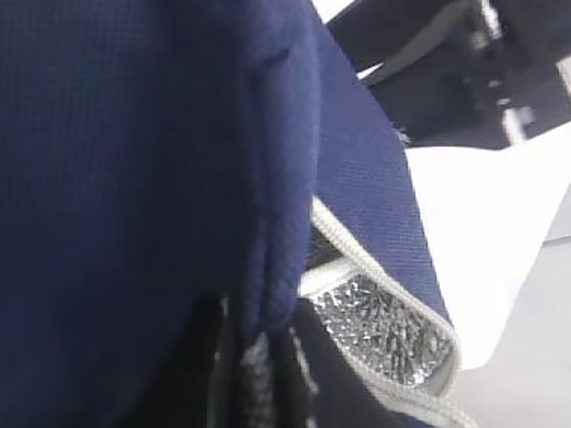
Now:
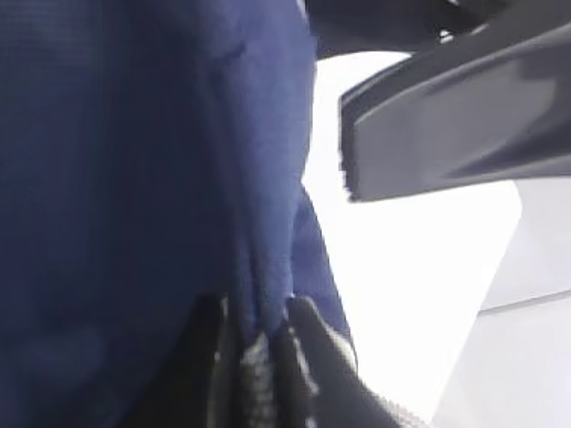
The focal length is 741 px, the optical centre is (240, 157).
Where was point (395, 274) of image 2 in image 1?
[458, 202]
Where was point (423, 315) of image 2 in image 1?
[487, 243]
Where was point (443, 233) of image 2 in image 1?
[508, 161]
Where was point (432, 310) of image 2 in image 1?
[497, 239]
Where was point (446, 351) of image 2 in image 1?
[511, 280]
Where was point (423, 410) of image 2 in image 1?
[487, 338]
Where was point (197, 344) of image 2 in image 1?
on the gripper
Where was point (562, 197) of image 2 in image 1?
out of view
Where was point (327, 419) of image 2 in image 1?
on the gripper
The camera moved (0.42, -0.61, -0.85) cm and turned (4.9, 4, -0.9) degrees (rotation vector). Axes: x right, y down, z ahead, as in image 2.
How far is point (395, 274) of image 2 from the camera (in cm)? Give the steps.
Same point in image 1: (458, 202)
Lens distortion: small
With the camera's turn undone = (458, 202) rotated by (-4.9, -4, 0.9) degrees = (403, 268)
Shift in x = 403 − 395 = 8 px, too small to triangulate
Depth by eye ≈ 57.1 cm
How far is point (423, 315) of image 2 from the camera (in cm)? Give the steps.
Same point in image 1: (487, 243)
Lens distortion: small
With the camera's turn undone = (487, 243) rotated by (-4.9, -4, 0.9) degrees = (432, 309)
Shift in x = 432 − 423 = 9 px, too small to triangulate
Depth by eye ≈ 58.3 cm
